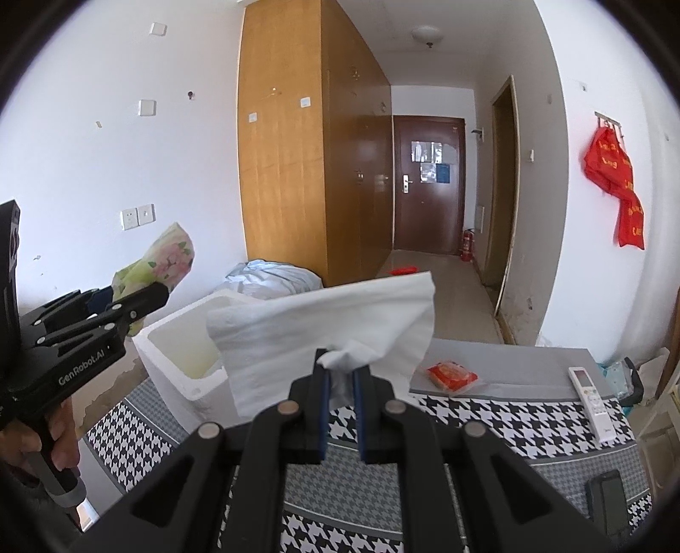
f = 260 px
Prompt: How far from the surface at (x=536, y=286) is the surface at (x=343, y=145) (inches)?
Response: 58.4 in

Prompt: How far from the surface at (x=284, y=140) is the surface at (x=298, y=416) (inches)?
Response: 59.9 in

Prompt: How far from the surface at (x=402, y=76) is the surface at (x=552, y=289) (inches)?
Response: 125.1 in

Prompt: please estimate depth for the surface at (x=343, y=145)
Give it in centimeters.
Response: 151.1 cm

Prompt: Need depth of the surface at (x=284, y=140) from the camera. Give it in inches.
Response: 50.2 in

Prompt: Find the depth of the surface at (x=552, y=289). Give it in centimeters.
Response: 100.2 cm

